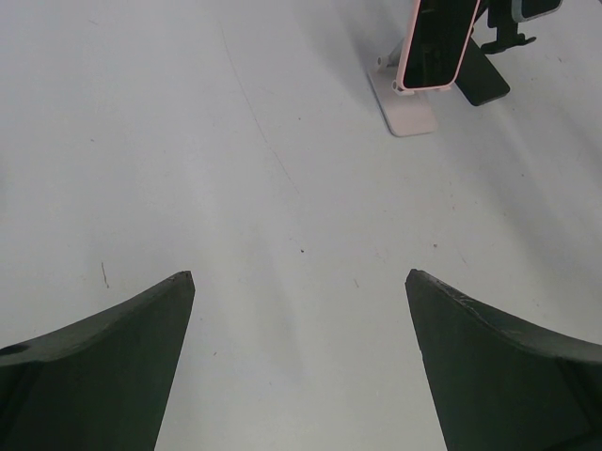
Q: Does the right half of the photo contain more or less of the dark phone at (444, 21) than the left half?
A: more
Q: During a left-to-right gripper sweep in the camera's view, is the dark phone reached before or after the gripper's present spot?
A: after
